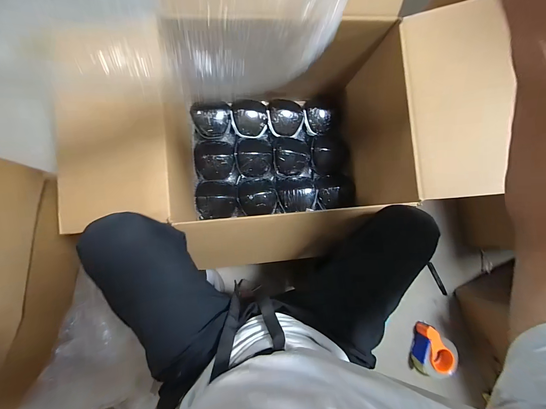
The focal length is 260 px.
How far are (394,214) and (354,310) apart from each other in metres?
0.209

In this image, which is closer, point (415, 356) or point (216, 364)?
point (216, 364)

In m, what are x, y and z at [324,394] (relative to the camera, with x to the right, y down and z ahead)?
(0.058, 0.214, 0.288)

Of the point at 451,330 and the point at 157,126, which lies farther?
the point at 451,330

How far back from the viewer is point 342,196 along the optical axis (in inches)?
35.17

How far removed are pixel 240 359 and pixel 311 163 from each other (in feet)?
1.989

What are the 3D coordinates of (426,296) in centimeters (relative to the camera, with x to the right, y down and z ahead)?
(55.8, 33.4, 93.1)

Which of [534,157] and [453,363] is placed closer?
[534,157]

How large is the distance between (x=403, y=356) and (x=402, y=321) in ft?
0.380

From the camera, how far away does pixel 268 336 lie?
0.445 meters

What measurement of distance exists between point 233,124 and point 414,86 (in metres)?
0.501

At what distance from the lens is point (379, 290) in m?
0.495

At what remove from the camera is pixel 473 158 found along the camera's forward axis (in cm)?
47.8

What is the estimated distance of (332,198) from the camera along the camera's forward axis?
0.824 metres

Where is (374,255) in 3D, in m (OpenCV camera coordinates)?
(0.203, 0.102, 0.513)

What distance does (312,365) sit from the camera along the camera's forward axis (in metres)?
0.343

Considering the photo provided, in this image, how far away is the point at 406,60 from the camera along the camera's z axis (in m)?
0.571

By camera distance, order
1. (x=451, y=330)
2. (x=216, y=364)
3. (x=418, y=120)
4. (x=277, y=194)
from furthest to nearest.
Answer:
(x=451, y=330), (x=277, y=194), (x=418, y=120), (x=216, y=364)

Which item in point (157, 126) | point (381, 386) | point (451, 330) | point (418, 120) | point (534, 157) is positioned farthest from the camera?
point (451, 330)

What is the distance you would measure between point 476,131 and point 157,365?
2.335 ft

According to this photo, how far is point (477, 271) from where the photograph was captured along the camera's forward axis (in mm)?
949

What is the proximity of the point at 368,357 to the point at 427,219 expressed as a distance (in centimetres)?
31.2

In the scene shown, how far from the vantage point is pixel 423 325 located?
0.884 meters
